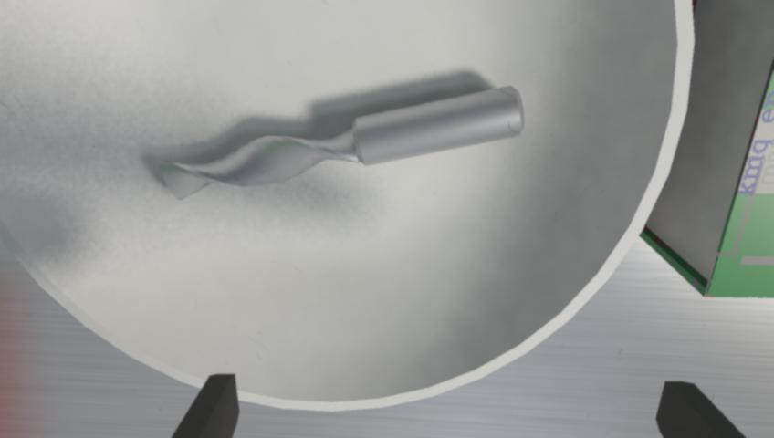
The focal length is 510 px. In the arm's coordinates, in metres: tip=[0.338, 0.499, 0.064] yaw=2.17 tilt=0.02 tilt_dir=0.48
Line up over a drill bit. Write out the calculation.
Drill bit: at (360, 141)
Going straight down, the gripper lands at: (428, 251)
Error right in the picture ≈ -0.017 m
Error up in the picture ≈ 0.033 m
Picture right, in the arm's axes = (cos(yaw), sin(yaw)) = (cos(2.17), sin(2.17)) = (-0.564, 0.826)
Picture up, in the arm's axes = (-sin(yaw), cos(yaw)) = (-0.826, -0.564)
Move = error right × picture right + error up × picture up = -0.017 × (-0.564, 0.826) + 0.033 × (-0.826, -0.564) = (-0.018, -0.033) m
Target = tip + move = (0.338, 0.499) + (-0.018, -0.033) = (0.320, 0.466) m
Distance to move = √((-0.018)² + (-0.033)²) = 0.038 m
Lined up before the move (within 0.02 m)? 0.038 ≥ 0.02, so no
